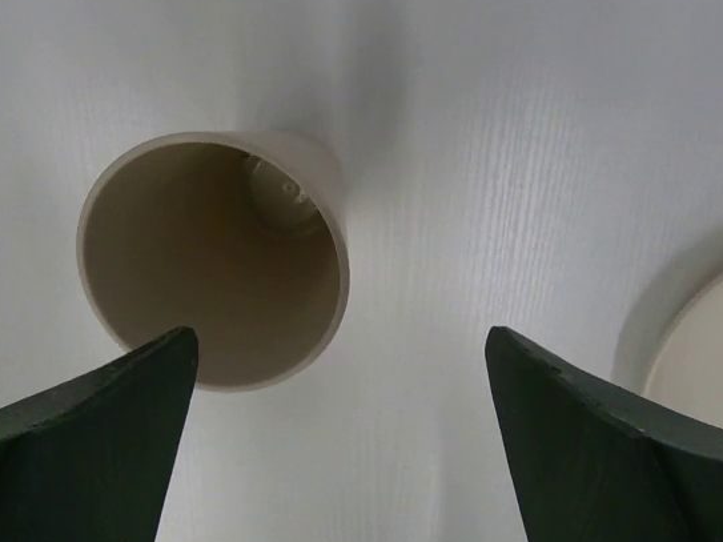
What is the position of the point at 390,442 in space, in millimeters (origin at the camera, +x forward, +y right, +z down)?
(337, 19, 110)

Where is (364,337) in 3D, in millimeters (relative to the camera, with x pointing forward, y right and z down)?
(309, 2, 39)

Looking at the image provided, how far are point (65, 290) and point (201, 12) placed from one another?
18.1 centimetres

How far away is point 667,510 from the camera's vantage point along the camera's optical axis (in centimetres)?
6.7

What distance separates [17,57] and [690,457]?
1.057 feet

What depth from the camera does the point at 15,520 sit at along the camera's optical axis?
2.64 inches

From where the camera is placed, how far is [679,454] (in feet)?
0.212

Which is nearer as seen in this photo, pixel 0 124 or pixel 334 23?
pixel 334 23

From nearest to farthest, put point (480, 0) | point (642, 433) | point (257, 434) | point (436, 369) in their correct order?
point (642, 433), point (480, 0), point (436, 369), point (257, 434)

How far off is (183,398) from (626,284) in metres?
0.247

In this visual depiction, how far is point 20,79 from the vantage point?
265 millimetres

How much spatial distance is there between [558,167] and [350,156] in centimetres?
10.6

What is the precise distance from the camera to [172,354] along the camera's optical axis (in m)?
0.126

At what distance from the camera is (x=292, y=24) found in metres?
0.248

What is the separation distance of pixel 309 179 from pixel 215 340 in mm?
73

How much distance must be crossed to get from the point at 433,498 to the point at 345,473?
62 millimetres

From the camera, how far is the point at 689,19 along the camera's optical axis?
0.782 feet

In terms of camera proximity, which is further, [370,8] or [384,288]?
[384,288]

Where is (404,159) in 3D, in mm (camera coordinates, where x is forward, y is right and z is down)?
(269, 22, -58)

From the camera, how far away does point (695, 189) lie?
0.267 metres

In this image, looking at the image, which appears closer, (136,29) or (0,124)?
(136,29)

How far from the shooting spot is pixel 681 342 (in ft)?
0.944

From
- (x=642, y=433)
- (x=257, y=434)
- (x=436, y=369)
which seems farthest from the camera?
(x=257, y=434)
